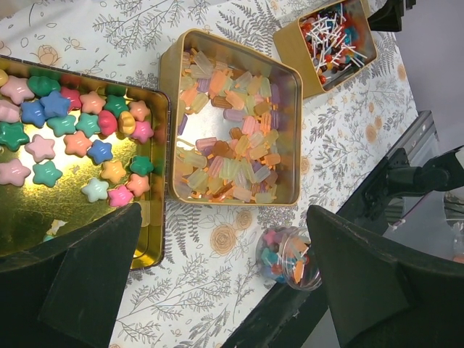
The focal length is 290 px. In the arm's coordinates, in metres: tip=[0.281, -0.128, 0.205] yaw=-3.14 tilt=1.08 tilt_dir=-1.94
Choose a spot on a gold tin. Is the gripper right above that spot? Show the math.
Gold tin: at (30, 206)
Spot straight below the gripper: (125, 205)
Error right in the picture ≈ -0.085 m
Error up in the picture ≈ -0.001 m
Picture right, in the arm's axes = (cos(yaw), sin(yaw)) = (cos(-3.14), sin(-3.14)) = (-1.000, -0.002)
Picture up, in the arm's axes = (-sin(yaw), cos(yaw)) = (0.002, -1.000)
Move = error right × picture right + error up × picture up = -0.085 × (-1.000, -0.002) + (-0.001) × (0.002, -1.000) = (0.085, 0.001) m
New position = tip + move = (0.281, -0.128) + (0.085, 0.001) = (0.366, -0.127) m
Length of the move = √(0.085² + 0.001²) = 0.085 m
Lined up (within 0.02 m)? 0.085 ≥ 0.02, so no
